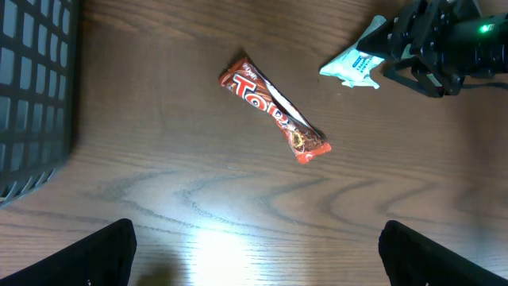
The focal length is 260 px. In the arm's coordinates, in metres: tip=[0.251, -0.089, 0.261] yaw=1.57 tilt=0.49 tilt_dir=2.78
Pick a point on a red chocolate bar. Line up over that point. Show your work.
Red chocolate bar: at (242, 79)
Spot straight below the gripper: (219, 167)
Error right in the image ≈ 0.025 m
Error up in the image ≈ 0.114 m
Image right, in the arm's axes = (cos(yaw), sin(yaw)) = (cos(1.57), sin(1.57)) = (0.001, 1.000)
Image up, in the arm's axes = (-sin(yaw), cos(yaw)) = (-1.000, 0.001)
Move = error right × image right + error up × image up = 0.025 × (0.001, 1.000) + 0.114 × (-1.000, 0.001) = (-0.114, 0.025) m
New position = tip + move = (0.251, -0.089) + (-0.114, 0.025) = (0.137, -0.064) m
Distance to move = √((-0.114)² + 0.025²) = 0.117 m
Lined up before the move (within 0.02 m)? 0.117 ≥ 0.02, so no
